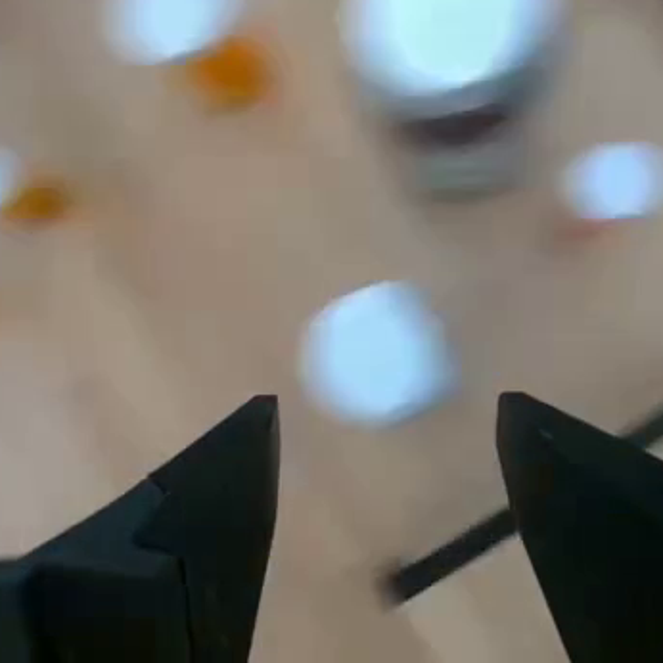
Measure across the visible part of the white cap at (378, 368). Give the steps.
Actual span ~ 4.6 cm
Edges: (349, 296), (400, 420)
Span in the image = sqrt((400 - 349)**2 + (420 - 296)**2) = 134 px
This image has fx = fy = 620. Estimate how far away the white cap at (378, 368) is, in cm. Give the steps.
Distance = focal length * actual span / span in the image = 620 * 4.6 / 134 = 21.3 cm
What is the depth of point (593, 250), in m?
0.40
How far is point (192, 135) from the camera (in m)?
0.48
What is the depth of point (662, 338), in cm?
39.0
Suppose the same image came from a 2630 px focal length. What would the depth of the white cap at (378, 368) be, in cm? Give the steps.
Distance = focal length * actual span / span in the image = 2630 * 4.6 / 134 = 90.3 cm
